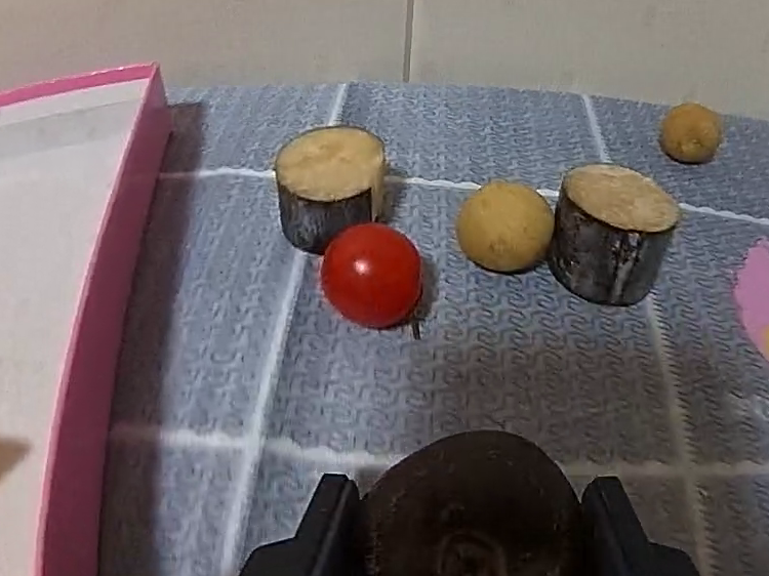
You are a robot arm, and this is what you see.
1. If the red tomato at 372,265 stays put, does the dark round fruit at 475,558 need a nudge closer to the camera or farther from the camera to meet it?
farther
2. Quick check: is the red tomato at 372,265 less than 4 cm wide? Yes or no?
yes
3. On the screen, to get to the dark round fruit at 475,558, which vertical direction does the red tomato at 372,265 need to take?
down
